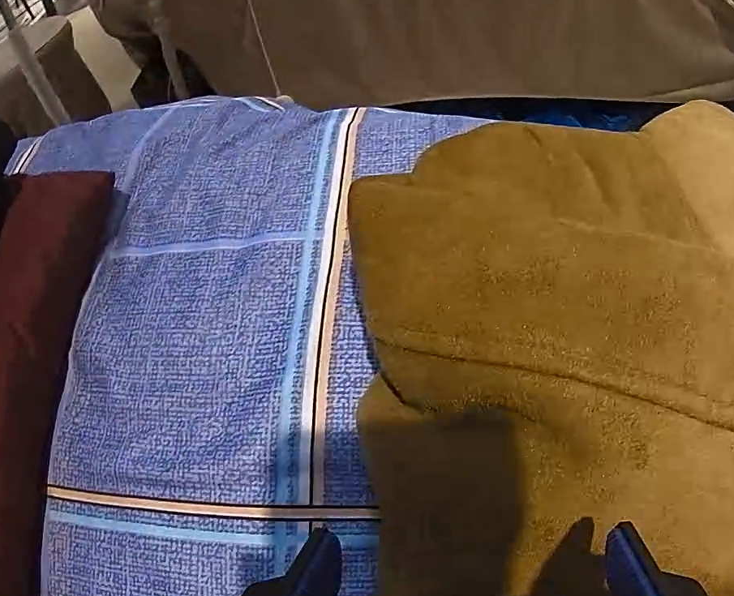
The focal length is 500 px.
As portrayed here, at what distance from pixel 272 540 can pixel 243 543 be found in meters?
0.015

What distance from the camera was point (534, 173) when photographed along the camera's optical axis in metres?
0.277

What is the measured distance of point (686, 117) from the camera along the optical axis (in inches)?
13.18

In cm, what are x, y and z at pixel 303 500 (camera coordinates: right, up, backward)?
(-3.3, -9.5, -22.7)

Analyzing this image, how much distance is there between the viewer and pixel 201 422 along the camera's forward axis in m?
0.250

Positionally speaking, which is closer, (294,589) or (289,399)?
(294,589)

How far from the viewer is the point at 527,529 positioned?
167 millimetres

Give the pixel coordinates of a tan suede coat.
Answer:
[623,358]

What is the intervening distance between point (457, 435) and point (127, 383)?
19.0 centimetres

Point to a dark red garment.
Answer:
(15, 407)

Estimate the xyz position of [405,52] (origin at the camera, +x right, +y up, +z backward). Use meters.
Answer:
(0.054, 0.529, -0.980)

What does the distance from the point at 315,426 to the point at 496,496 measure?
102 mm

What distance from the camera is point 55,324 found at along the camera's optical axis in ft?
0.846

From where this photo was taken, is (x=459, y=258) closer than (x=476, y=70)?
Yes

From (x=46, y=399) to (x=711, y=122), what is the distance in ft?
1.668

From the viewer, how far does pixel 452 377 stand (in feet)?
0.657

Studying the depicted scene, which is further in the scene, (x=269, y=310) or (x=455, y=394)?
(x=269, y=310)

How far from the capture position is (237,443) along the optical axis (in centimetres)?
24.3

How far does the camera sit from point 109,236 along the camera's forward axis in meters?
0.312

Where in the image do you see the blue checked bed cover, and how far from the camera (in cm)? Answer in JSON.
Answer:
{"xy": [201, 342], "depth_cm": 27.1}
